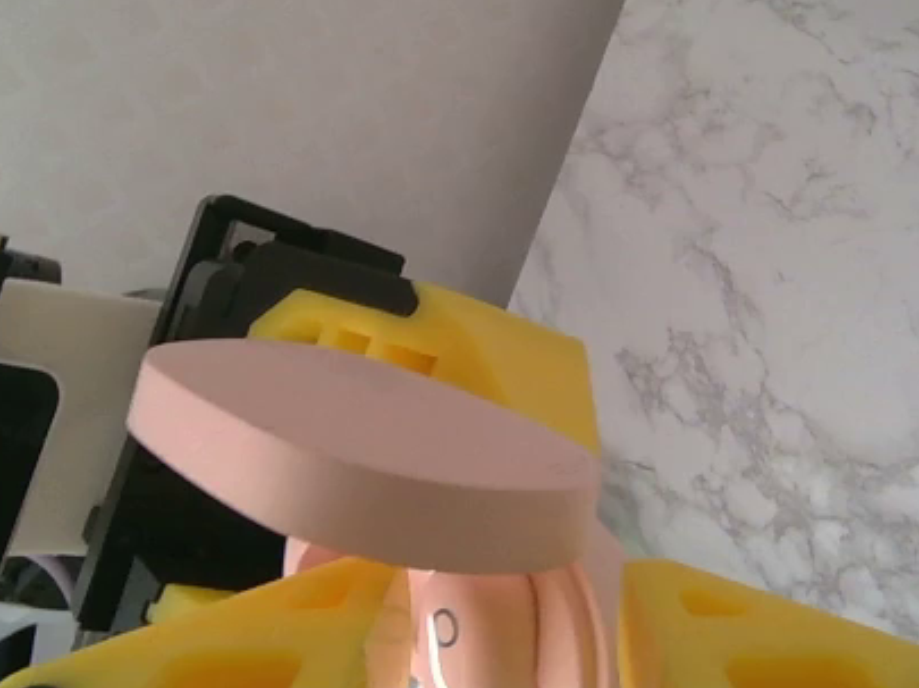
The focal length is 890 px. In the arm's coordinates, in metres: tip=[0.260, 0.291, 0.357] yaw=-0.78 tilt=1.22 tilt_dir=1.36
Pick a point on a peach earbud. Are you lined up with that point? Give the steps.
Peach earbud: at (477, 618)
Spot straight below the gripper: (561, 584)
Error right in the picture ~ -0.009 m
Error up in the picture ~ -0.003 m
Picture right, in the arm's axes = (cos(yaw), sin(yaw)) = (cos(-0.78), sin(-0.78)) = (0.711, -0.703)
Picture up, in the arm's axes = (-sin(yaw), cos(yaw)) = (0.703, 0.711)
Move = error right * picture right + error up * picture up = -0.009 * (0.711, -0.703) + (-0.003) * (0.703, 0.711) = (-0.009, 0.004) m
New position = tip + move = (0.260, 0.291) + (-0.009, 0.004) = (0.251, 0.295) m
Length of the move = sqrt((-0.009)**2 + 0.004**2) = 0.010 m
Lined up (within 0.02 m)? 0.010 < 0.02, so yes
